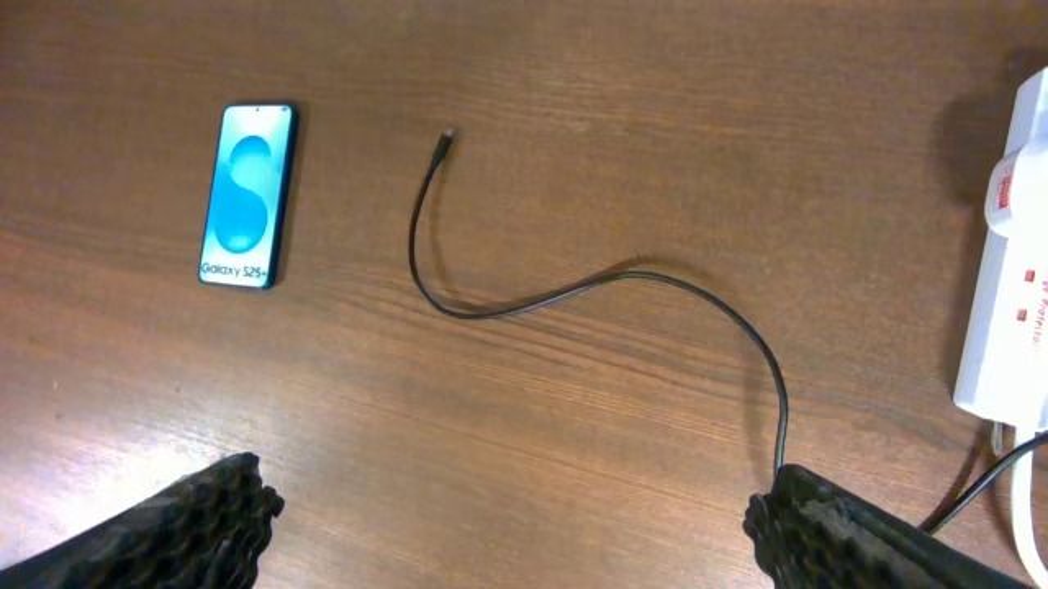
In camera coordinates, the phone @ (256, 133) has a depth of 0.460 m.
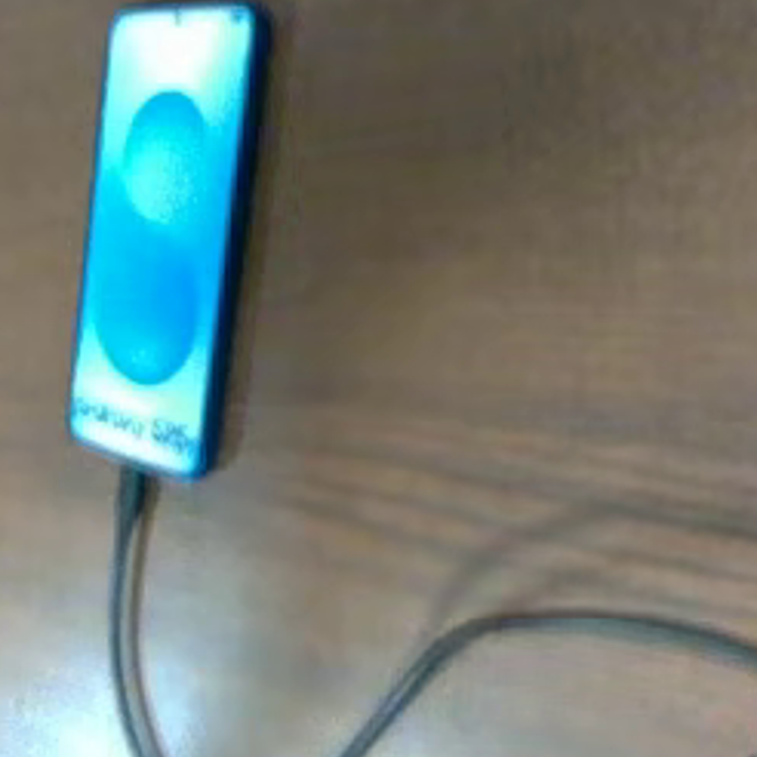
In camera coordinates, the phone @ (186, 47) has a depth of 0.340 m.
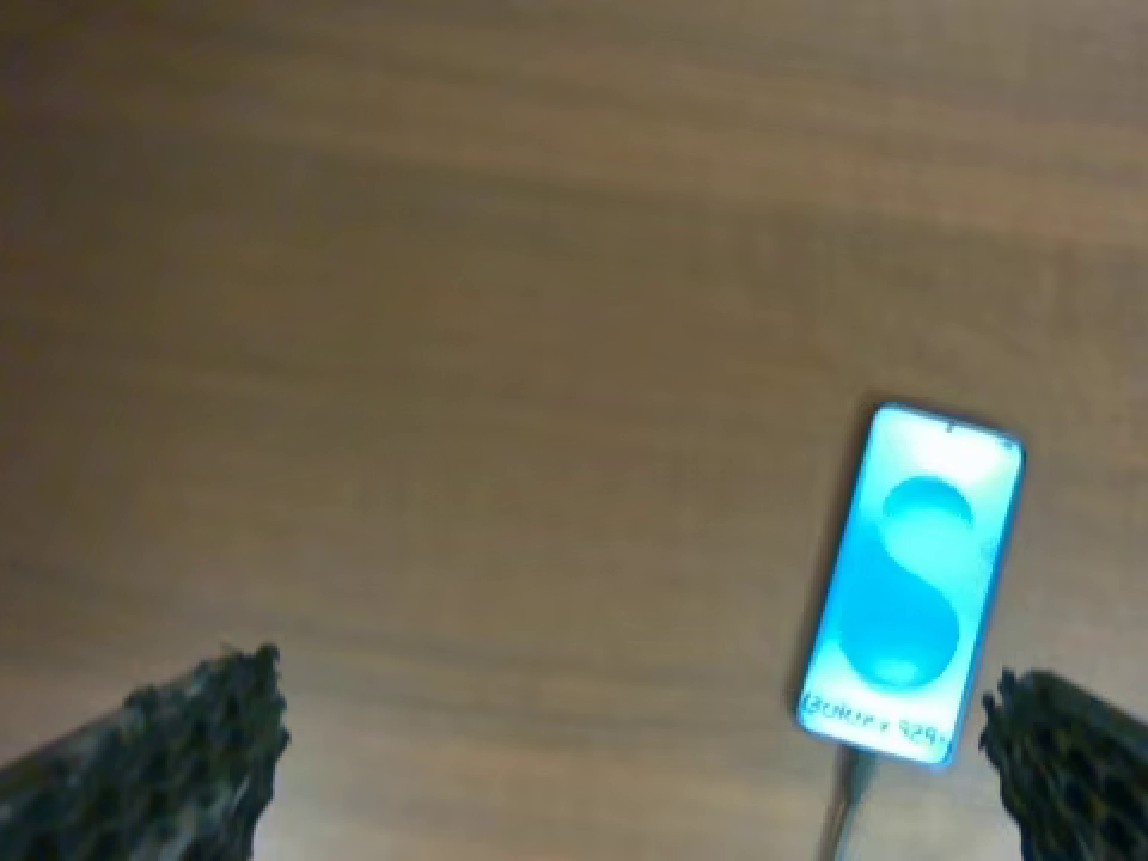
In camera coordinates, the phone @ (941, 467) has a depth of 0.358 m.
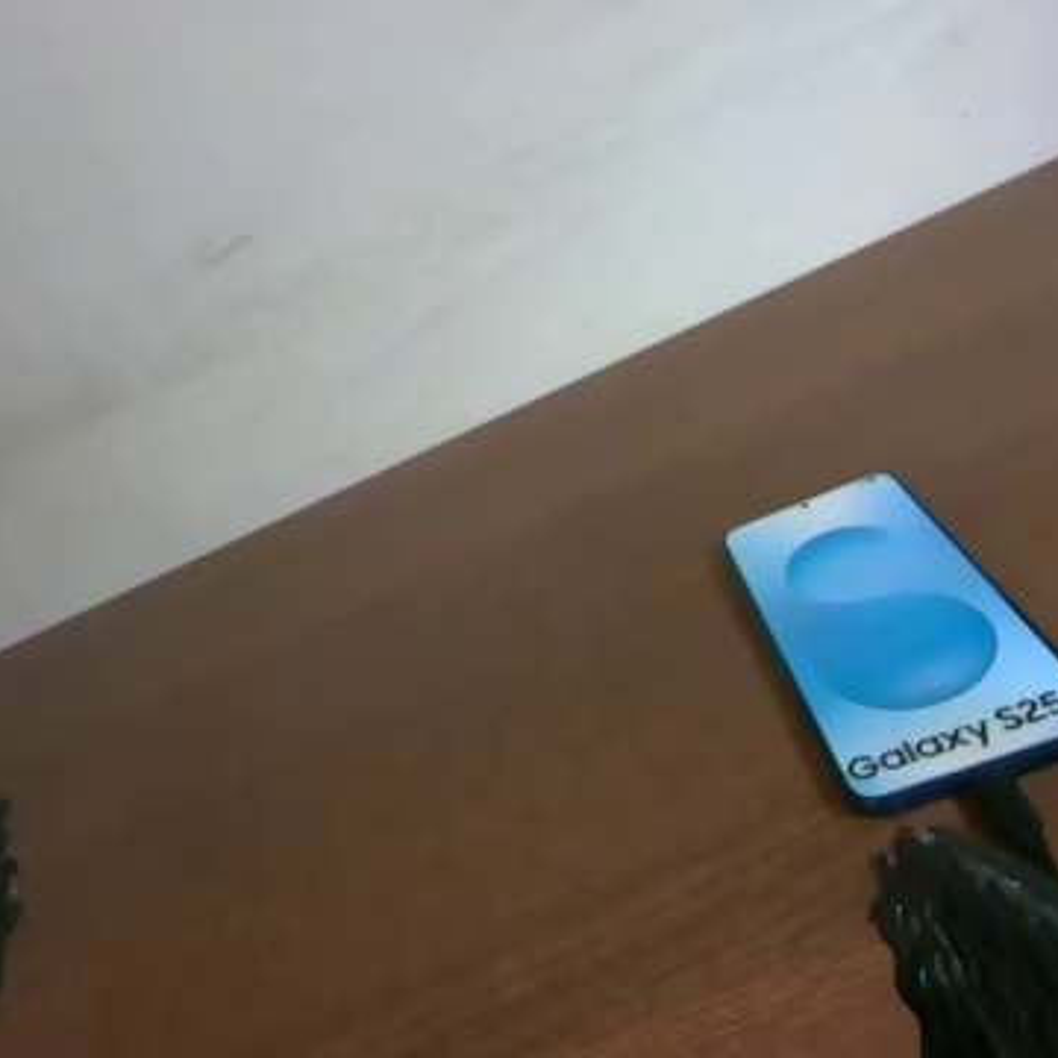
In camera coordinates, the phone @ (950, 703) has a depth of 0.292 m.
